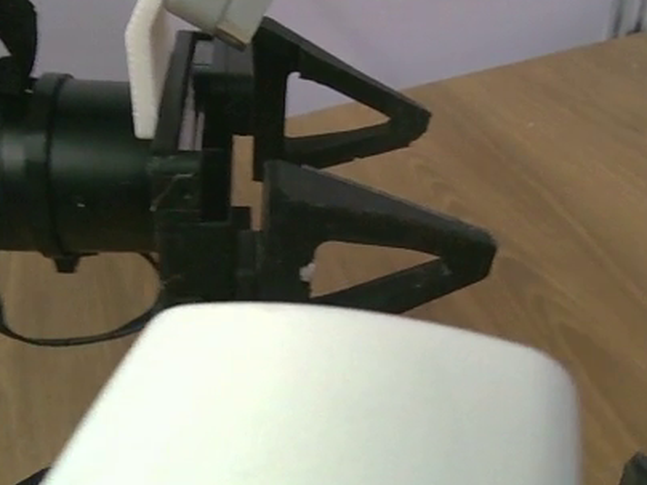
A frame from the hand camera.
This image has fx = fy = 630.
Tell me how far it is between the spot at [327, 186] and the spot at [165, 53].
Options: 3 cm | 2 cm | 7 cm
-> 7 cm
How far off is the spot at [601, 61] from whoever took this picture?
Options: 55 cm | 14 cm | 28 cm | 107 cm
-> 55 cm
Estimate the camera's range to the spot at [329, 31].
Options: 55 cm | 21 cm | 88 cm | 34 cm
-> 55 cm
How much distance separates the camera from the spot at [13, 192]?
Options: 10 cm | 19 cm
-> 19 cm
Is the spot at [68, 436] more in the foreground than the spot at [165, 53]?
Options: No | Yes
-> No
How distant is the spot at [68, 436] from the spot at [601, 61]?
Options: 24 cm | 51 cm
-> 51 cm
How much larger is the depth of the spot at [260, 143] than that of the spot at [327, 186]?
Options: 16 cm | 10 cm | 27 cm
-> 10 cm
The spot at [329, 31] from the spot at [13, 192], distance?
Options: 73 cm | 22 cm | 41 cm
-> 41 cm
